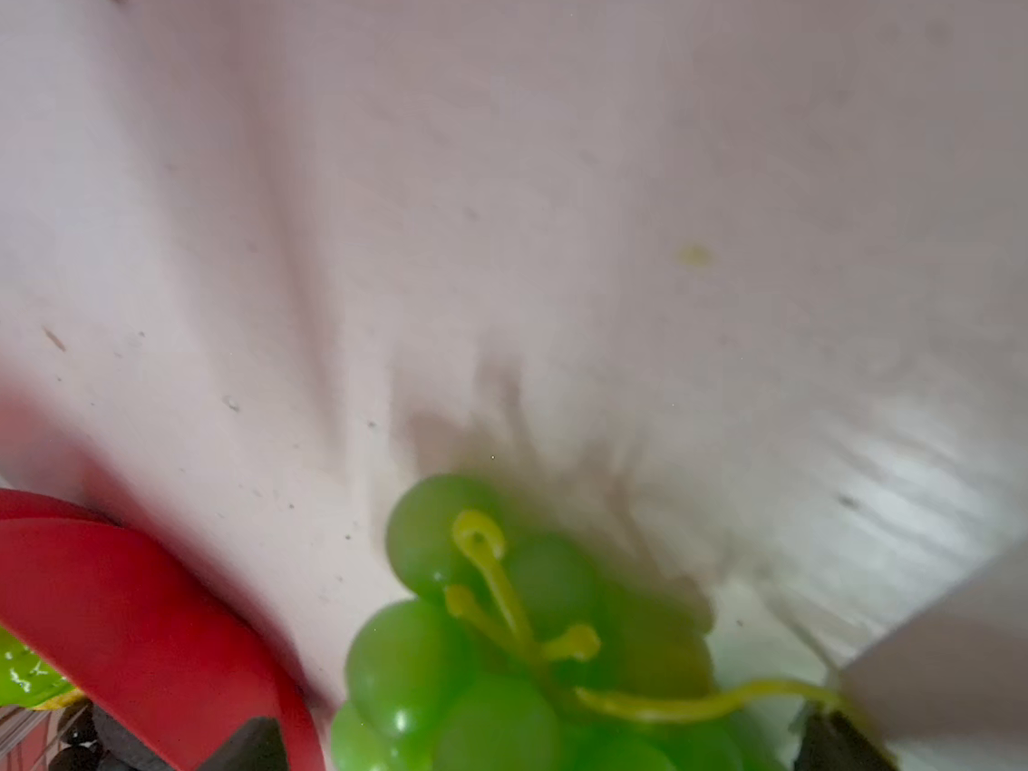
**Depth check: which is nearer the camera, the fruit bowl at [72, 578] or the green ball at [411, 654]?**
The green ball.

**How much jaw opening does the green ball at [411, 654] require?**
1.7 cm.

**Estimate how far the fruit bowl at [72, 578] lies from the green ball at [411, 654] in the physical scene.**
19.2 cm.

